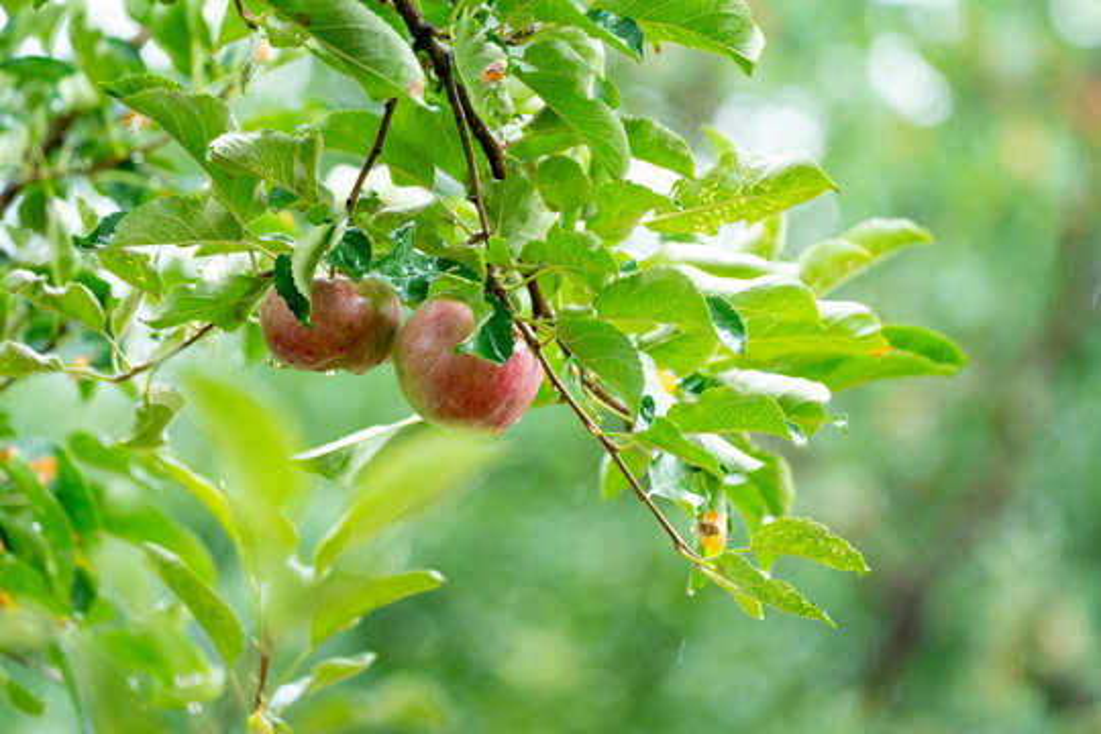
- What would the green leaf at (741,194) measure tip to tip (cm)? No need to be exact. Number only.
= 9
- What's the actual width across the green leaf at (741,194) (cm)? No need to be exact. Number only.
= 4
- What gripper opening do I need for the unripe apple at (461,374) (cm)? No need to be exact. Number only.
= 7
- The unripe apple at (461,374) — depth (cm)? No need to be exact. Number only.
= 80
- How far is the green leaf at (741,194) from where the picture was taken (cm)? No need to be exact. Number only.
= 84
